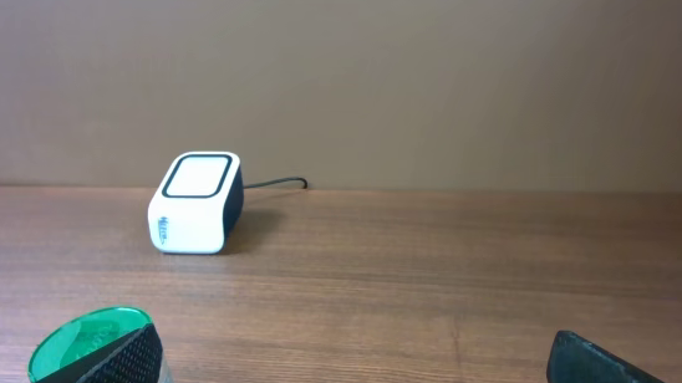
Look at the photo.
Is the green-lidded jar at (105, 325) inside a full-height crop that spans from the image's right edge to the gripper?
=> no
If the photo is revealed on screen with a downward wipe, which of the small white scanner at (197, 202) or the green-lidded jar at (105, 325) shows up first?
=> the small white scanner
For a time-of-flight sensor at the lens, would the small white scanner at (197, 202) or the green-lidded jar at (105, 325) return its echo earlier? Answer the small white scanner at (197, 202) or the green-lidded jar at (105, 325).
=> the green-lidded jar
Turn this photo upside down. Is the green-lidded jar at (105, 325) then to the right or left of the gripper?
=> right
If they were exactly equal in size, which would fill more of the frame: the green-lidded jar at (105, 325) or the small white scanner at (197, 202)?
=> the green-lidded jar
